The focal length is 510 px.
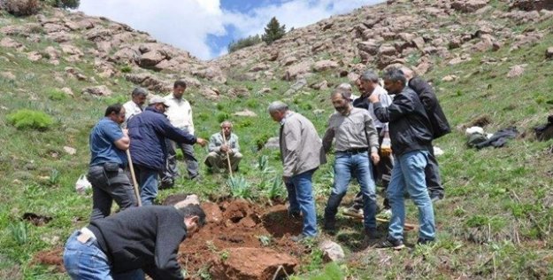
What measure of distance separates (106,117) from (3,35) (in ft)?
62.3

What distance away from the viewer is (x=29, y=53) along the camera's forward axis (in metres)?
19.7

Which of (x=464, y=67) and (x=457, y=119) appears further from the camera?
(x=464, y=67)

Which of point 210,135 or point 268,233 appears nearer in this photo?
point 268,233

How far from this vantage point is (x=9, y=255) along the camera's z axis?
5.62m

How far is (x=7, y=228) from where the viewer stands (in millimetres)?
6145

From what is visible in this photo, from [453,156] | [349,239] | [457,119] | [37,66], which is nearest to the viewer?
[349,239]

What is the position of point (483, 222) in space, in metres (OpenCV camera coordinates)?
(2.21, 0.88, 5.43)

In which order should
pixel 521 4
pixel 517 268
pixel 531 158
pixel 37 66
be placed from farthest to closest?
pixel 521 4, pixel 37 66, pixel 531 158, pixel 517 268

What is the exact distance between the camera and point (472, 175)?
7.39 metres

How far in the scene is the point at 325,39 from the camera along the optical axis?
30.4 meters

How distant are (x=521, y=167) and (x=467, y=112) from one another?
5.62m

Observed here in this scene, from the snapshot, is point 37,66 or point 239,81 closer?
point 37,66

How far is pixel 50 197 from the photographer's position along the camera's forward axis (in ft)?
26.9

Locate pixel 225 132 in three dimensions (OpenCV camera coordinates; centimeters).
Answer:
(-92, -13, 912)

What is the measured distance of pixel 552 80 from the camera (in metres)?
12.5

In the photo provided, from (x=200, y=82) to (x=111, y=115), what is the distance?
1549 cm

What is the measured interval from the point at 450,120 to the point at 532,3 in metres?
15.5

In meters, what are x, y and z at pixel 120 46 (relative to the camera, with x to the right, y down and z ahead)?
(-7.31, -4.38, 23.86)

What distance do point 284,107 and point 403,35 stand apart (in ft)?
69.2

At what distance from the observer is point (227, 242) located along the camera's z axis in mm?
5910

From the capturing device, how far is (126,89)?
18453 millimetres

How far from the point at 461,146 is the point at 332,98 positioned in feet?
15.6
